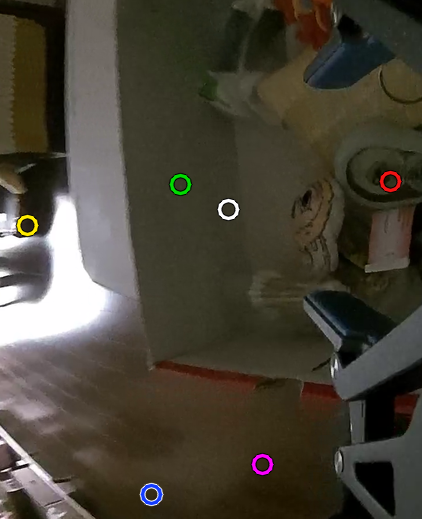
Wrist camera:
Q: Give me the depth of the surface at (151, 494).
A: Around 191.7 centimetres.
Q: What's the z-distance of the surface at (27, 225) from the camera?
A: Around 238.0 centimetres.
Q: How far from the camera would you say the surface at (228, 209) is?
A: Around 32.9 centimetres.
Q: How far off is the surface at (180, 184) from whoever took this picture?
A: Around 29.9 centimetres.
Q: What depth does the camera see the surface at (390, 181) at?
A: Around 23.1 centimetres.
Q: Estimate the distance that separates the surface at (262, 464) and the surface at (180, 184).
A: Around 138.7 centimetres.
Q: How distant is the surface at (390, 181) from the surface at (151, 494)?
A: Around 212.0 centimetres.
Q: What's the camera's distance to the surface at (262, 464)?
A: Around 142.2 centimetres.
